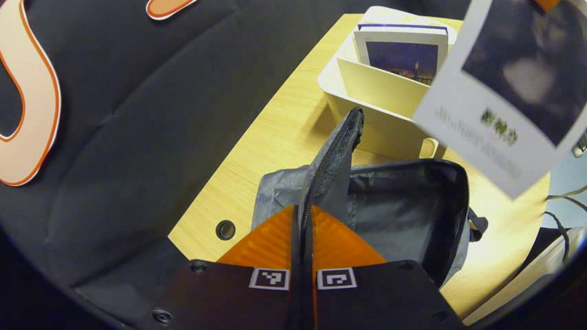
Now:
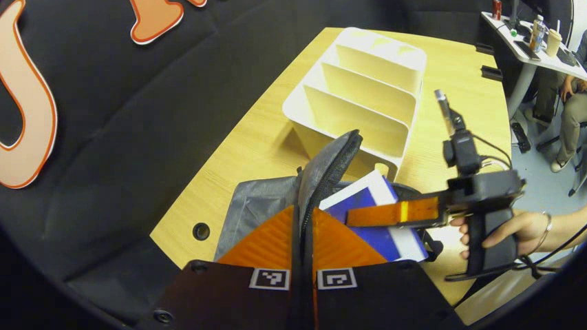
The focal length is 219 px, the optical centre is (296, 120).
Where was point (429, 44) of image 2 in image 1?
[453, 23]
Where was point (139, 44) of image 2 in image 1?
[155, 19]
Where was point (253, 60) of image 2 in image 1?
[276, 43]
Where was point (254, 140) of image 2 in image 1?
[281, 127]
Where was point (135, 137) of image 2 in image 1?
[150, 123]
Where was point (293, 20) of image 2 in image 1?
[313, 4]
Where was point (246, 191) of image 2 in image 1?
[273, 183]
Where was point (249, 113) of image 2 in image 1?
[274, 100]
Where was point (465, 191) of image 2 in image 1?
moved
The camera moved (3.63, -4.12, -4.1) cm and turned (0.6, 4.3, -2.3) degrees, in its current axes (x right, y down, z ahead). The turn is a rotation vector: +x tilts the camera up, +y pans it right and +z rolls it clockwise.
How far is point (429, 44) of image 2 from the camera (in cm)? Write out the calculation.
Match in image 1: (453, 23)
Lens distortion: too large to triangulate
Depth ≈ 69.4 cm
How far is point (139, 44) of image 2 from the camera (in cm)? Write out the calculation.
Match in image 1: (155, 19)
Lens distortion: too large to triangulate
Depth ≈ 30.0 cm
